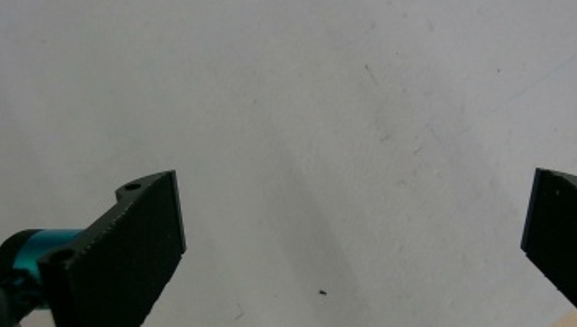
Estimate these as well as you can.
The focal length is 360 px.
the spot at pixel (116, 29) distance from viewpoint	0.220 m
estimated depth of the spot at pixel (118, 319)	0.072 m
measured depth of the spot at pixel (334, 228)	0.207 m
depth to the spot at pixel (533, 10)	0.222 m
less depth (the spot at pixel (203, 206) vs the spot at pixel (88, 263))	the spot at pixel (88, 263)
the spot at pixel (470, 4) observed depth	0.222 m
